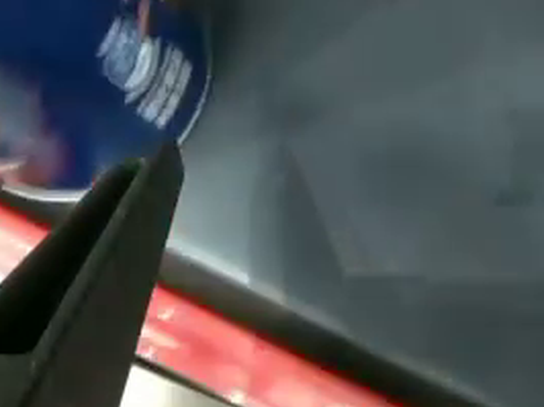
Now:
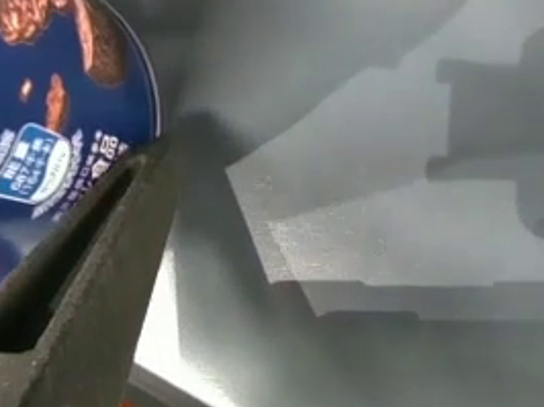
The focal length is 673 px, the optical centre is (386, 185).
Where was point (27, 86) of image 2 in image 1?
out of view
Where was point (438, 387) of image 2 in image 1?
[435, 238]
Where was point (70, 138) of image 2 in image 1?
[153, 42]
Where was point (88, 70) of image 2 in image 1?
out of view
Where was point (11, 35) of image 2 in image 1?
out of view
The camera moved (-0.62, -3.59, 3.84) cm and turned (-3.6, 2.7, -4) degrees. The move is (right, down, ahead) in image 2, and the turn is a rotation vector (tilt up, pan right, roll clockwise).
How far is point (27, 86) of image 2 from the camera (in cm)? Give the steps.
Match in image 1: out of view, so can't triangulate
Depth ≈ 8.8 cm
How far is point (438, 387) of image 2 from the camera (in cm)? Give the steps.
Match in image 1: (435, 238)
Lens distortion: small
Without the rotation = (435, 238) rotated by (3.6, -2.7, 4) degrees = (401, 198)
Disparity in y = 198 − 387 = -189 px
Pixels from centre = 198 − 185 = 13 px
Depth = (focal length × move down − pixels from centre × move ahead) / disparity = (673 × (-3.59) − 13 × 3.84) / (-189) = (-2416.07 − 49.92) / (-189) = -2465.99 / (-189) = 13.0 cm
